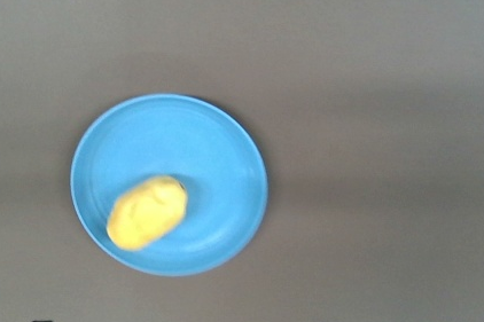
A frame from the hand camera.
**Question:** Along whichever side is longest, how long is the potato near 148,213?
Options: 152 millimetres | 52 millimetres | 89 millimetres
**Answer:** 89 millimetres

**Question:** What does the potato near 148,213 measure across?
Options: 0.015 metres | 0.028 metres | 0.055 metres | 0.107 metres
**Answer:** 0.055 metres

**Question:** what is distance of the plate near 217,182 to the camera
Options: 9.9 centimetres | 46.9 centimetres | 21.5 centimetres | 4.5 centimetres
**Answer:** 46.9 centimetres

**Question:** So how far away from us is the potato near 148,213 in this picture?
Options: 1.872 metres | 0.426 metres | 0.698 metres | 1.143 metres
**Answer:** 0.426 metres

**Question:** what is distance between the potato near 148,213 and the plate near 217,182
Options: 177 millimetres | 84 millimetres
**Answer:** 84 millimetres

